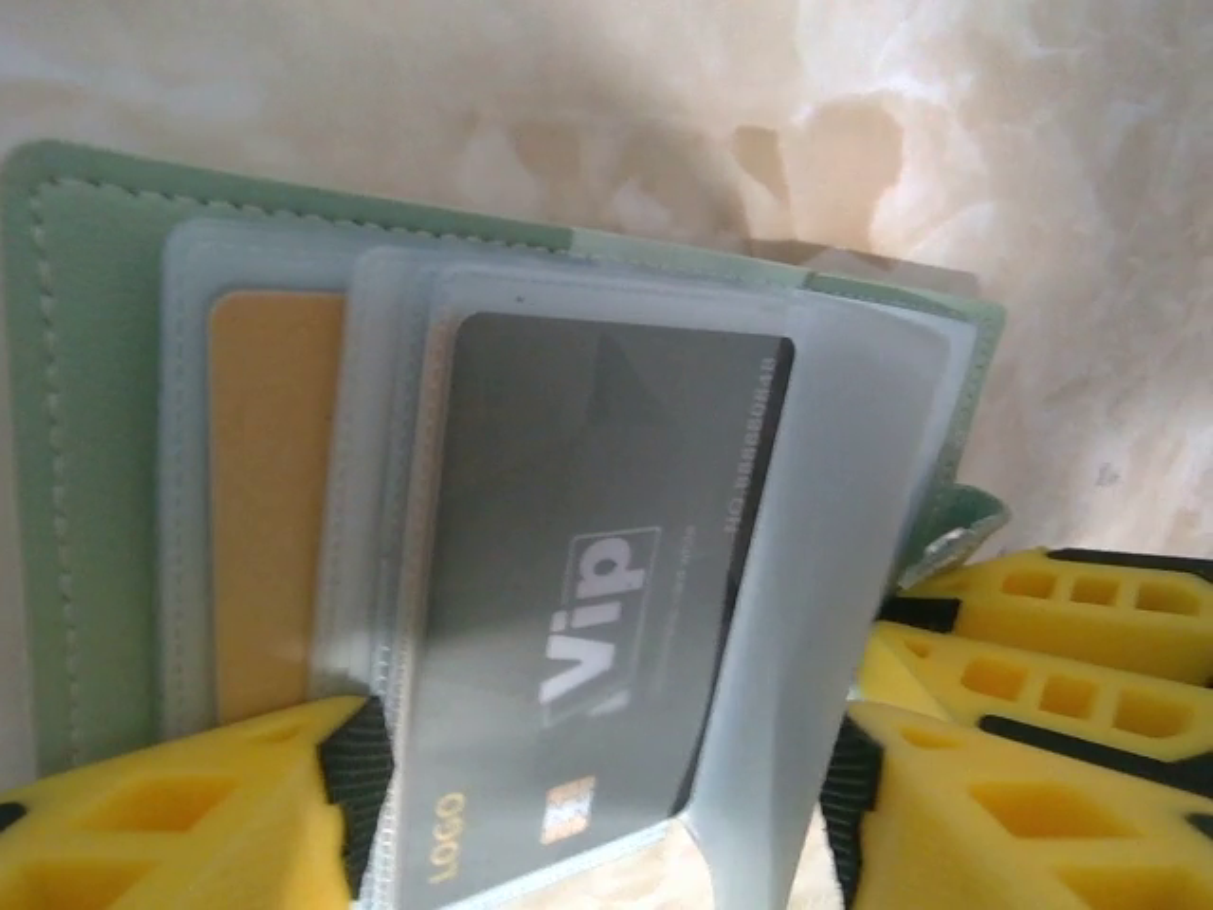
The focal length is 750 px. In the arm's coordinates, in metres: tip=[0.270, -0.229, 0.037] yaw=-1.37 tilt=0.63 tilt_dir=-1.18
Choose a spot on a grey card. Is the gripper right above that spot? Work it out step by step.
Grey card: pixel (588, 609)
Spot straight below the gripper: (537, 674)
Error right in the image ≈ 0.009 m
Error up in the image ≈ 0.008 m
Image right, in the arm's axes = (cos(yaw), sin(yaw)) = (cos(-1.37), sin(-1.37)) = (0.199, -0.980)
Image up, in the arm's axes = (-sin(yaw), cos(yaw)) = (0.980, 0.199)
Move = error right × image right + error up × image up = 0.009 × (0.199, -0.980) + 0.008 × (0.980, 0.199) = (0.010, -0.007) m
Target = tip + move = (0.270, -0.229) + (0.010, -0.007) = (0.280, -0.236) m
Distance to move = √(0.010² + (-0.007)²) = 0.012 m
Lined up (within 0.02 m)? 0.012 < 0.02, so yes
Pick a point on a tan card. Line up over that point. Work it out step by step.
Tan card: pixel (273, 512)
Spot straight below the gripper: (537, 674)
Error right in the image ≈ -0.030 m
Error up in the image ≈ 0.032 m
Image right, in the arm's axes = (cos(yaw), sin(yaw)) = (cos(-1.37), sin(-1.37)) = (0.199, -0.980)
Image up, in the arm's axes = (-sin(yaw), cos(yaw)) = (0.980, 0.199)
Move = error right × image right + error up × image up = -0.030 × (0.199, -0.980) + 0.032 × (0.980, 0.199) = (0.025, 0.036) m
Target = tip + move = (0.270, -0.229) + (0.025, 0.036) = (0.295, -0.193) m
Distance to move = √(0.025² + 0.036²) = 0.044 m
Lined up already (within 0.02 m)? 0.044 ≥ 0.02, so no
